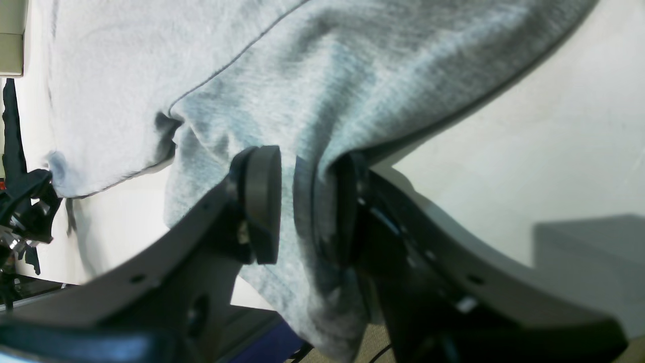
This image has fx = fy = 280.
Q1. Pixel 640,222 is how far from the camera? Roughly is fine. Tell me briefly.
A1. 3 inches or so.

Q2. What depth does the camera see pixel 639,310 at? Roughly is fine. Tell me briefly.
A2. Around 3 inches.

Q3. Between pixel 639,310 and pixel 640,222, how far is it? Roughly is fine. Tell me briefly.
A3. About 1 inch, straight-line.

